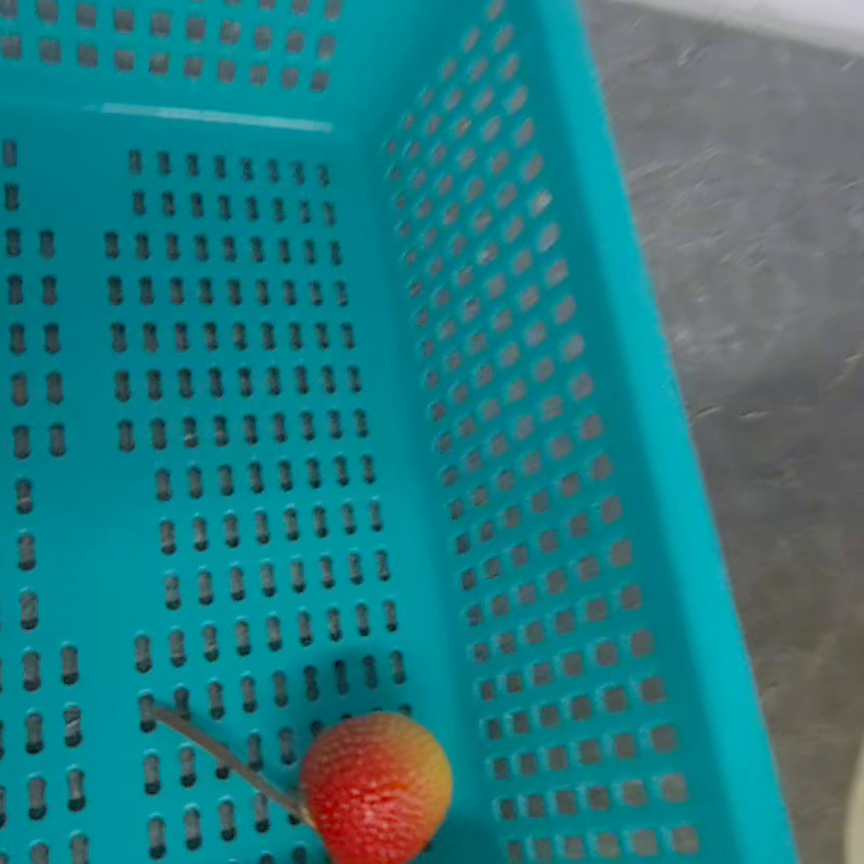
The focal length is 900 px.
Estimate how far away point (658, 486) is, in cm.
21.7
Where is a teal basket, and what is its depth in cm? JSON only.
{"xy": [608, 428], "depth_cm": 23.0}
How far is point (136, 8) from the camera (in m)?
0.278
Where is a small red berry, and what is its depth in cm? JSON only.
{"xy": [376, 795], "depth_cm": 23.1}
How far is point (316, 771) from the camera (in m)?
0.235
